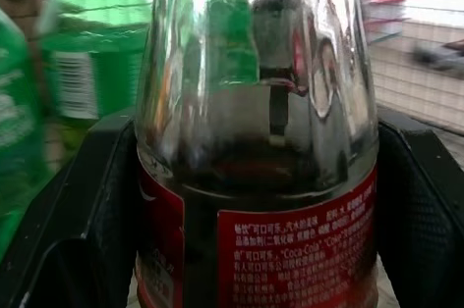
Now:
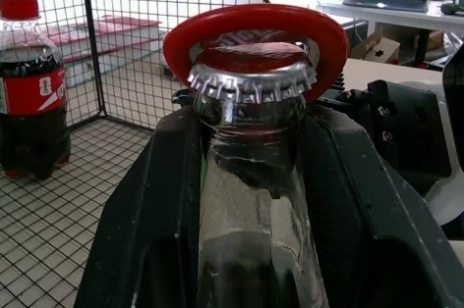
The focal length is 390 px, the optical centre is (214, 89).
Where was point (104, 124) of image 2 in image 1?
hidden
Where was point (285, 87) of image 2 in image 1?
moved
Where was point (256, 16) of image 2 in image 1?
moved
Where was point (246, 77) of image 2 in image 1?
moved
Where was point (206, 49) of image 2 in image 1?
moved
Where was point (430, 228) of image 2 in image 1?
on the gripper
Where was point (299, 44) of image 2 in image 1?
moved
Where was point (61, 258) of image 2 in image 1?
hidden
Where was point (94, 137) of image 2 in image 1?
hidden
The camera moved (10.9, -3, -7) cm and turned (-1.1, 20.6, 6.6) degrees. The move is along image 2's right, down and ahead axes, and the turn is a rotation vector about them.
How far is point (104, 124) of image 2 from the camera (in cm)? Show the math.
In image 1: hidden, so can't triangulate
Estimated depth ≈ 45.4 cm
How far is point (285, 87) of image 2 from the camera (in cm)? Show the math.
In image 1: it moved, so can't triangulate
Estimated depth ≈ 8.0 cm
